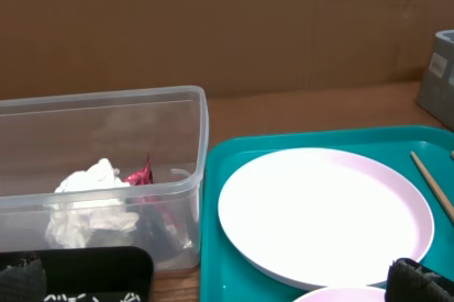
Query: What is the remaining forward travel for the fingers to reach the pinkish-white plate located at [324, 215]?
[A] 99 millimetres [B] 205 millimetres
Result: B
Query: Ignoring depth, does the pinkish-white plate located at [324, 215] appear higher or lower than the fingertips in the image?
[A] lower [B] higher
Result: B
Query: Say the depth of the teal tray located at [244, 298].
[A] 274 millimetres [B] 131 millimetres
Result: A
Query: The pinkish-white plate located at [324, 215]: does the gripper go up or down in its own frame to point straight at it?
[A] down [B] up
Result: A
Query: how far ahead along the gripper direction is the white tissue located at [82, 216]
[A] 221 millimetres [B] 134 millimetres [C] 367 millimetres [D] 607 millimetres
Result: B
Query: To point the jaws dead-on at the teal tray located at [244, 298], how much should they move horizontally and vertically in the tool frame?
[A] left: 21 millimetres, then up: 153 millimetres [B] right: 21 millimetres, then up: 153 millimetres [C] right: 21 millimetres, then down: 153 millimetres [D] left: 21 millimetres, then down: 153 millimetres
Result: C
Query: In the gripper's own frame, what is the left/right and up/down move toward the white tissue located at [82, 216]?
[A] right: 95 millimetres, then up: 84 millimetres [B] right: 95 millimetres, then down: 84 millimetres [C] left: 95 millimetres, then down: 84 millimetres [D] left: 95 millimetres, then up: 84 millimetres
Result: C
